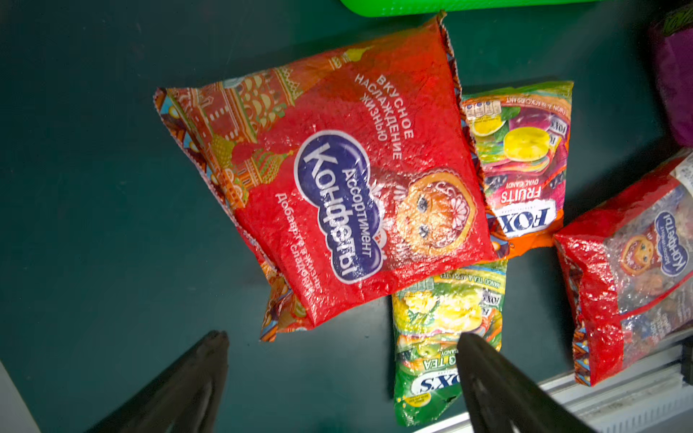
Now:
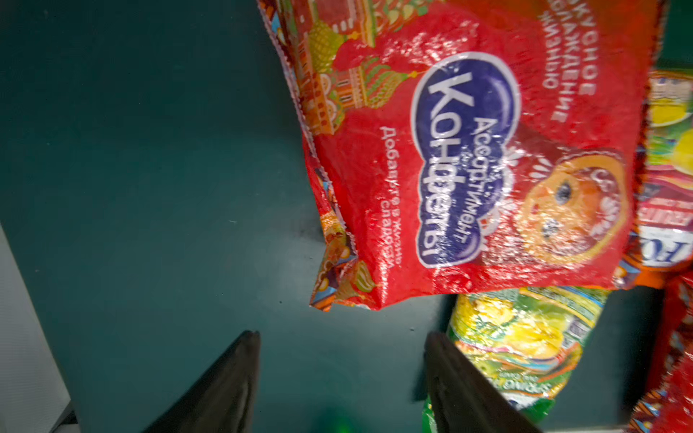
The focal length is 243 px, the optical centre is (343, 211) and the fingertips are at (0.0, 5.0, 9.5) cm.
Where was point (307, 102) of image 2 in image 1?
[222, 187]
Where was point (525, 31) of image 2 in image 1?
[353, 110]
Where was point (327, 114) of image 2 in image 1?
[237, 194]
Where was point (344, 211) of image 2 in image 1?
[272, 259]
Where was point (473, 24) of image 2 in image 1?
[318, 114]
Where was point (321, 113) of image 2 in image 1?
[232, 194]
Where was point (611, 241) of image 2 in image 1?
[471, 227]
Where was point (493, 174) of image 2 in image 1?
[369, 204]
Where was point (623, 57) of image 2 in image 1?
[428, 107]
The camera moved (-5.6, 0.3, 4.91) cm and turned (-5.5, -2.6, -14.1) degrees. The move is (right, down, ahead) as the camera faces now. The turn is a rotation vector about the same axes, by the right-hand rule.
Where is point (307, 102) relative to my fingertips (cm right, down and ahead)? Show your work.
In image 1: (222, 187)
Lens distortion: small
Corrected for the turn = (222, 187) rotated by (5.5, 2.6, 14.1) degrees = (245, 137)
Disparity in x = 245 - 307 = -62 px
Pixels from centre = 245 - 343 = -98 px
Depth = (focal length × move right - pixels from centre × move ahead) / disparity = (243 × (-5.6) - (-98) × 4.91) / (-62) = (-1360.8 - (-481.18)) / (-62) = -879.62 / (-62) = 14.2 cm
Right of the camera ≈ -2.1 cm
Down from the camera ≈ -6.0 cm
From the fingertips = (right, down, depth) - fingertips = (-2.1, -6.0, 14.2) - (0.0, 5.0, 9.5) = (-2.1, -11.0, 4.7) cm
Is that point where the fingertips would close? no
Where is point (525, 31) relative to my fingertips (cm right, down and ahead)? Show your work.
In image 1: (353, 110)
Lens distortion: small
Corrected for the turn = (353, 110) rotated by (5.5, 2.6, 14.1) degrees = (393, 88)
Disparity in x = 393 - 525 = -132 px
Pixels from centre = 393 - 343 = 50 px
Depth = (focal length × move right - pixels from centre × move ahead) / disparity = (243 × (-5.6) - 50 × 4.91) / (-132) = (-1360.8 - 245.5) / (-132) = -1606.3 / (-132) = 12.2 cm
Right of the camera ≈ 9.2 cm
Down from the camera ≈ -8.5 cm
From the fingertips = (right, down, depth) - fingertips = (9.2, -8.5, 12.2) - (0.0, 5.0, 9.5) = (9.2, -13.5, 2.7) cm
Is that point where the fingertips would close? no
